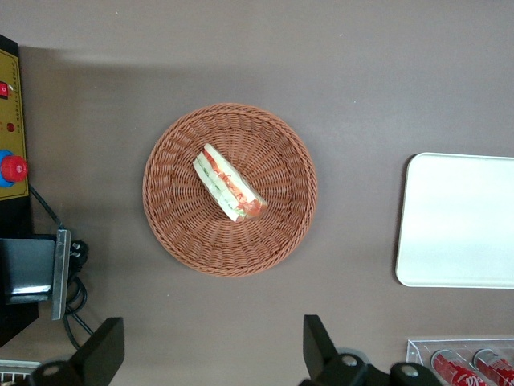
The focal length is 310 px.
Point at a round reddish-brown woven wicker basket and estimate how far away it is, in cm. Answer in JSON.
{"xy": [173, 233], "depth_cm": 54.7}
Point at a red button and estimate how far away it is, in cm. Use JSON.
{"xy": [10, 126], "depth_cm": 50.1}
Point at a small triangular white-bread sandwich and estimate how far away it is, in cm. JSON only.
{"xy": [230, 183], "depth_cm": 47.2}
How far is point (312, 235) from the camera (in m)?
0.60
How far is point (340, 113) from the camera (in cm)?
57.7
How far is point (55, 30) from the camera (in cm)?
52.8
